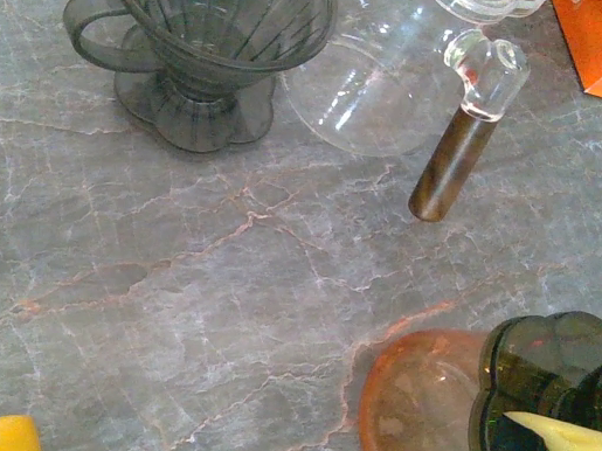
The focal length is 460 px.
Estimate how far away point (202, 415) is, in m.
0.221
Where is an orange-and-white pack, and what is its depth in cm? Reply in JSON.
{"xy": [596, 16], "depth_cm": 38.4}
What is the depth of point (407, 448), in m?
0.241
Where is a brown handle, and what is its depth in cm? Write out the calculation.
Position in the image: (466, 136)
Edges: (422, 218), (476, 118)
Size in the image = √((476 − 422)² + (218 − 118)²) = 114 px
True size ≈ 5.8 cm
Distance from the camera = focal length × true size ÷ size in the image = 460 × 5.8 ÷ 114 = 23.4 cm
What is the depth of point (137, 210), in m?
0.243
